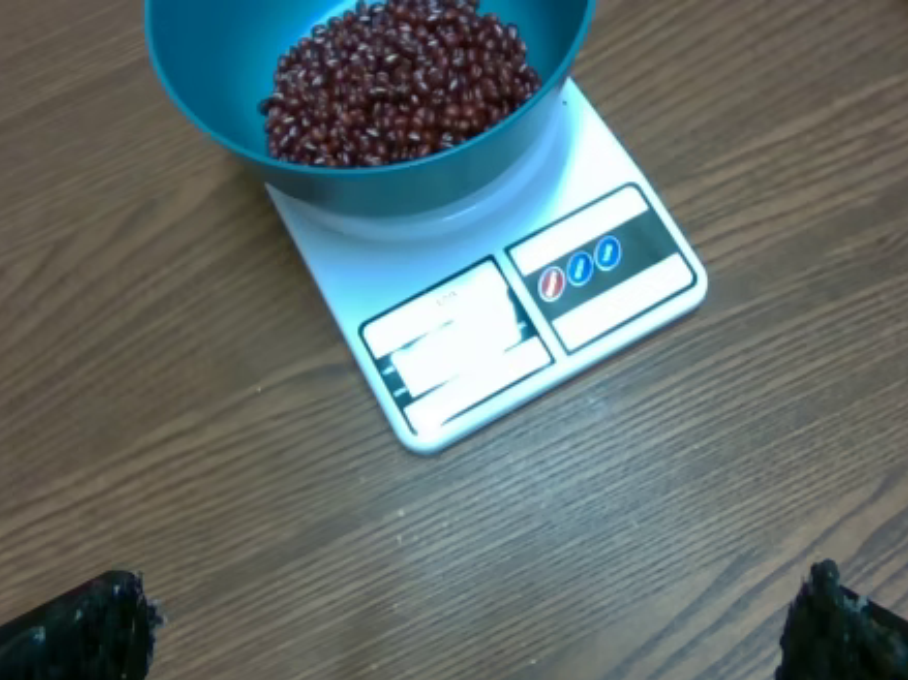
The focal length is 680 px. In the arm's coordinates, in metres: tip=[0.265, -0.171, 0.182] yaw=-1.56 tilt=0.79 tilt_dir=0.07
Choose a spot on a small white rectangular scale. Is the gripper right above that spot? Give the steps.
Small white rectangular scale: at (497, 290)
Spot straight below the gripper: (503, 606)
Offset right in the image ≈ -0.002 m
Offset up in the image ≈ 0.130 m
Image right, in the arm's axes = (cos(yaw), sin(yaw)) = (cos(-1.56), sin(-1.56)) = (0.011, -1.000)
Image up, in the arm's axes = (-sin(yaw), cos(yaw)) = (1.000, 0.011)
Move = offset right * image right + offset up * image up = -0.002 * (0.011, -1.000) + 0.130 * (1.000, 0.011) = (0.130, 0.003) m
Target = tip + move = (0.265, -0.171) + (0.130, 0.003) = (0.395, -0.168) m
Distance to move = sqrt(0.130^2 + 0.003^2) = 0.130 m
Lined up (within 0.02 m)? 0.130 >= 0.02, so no
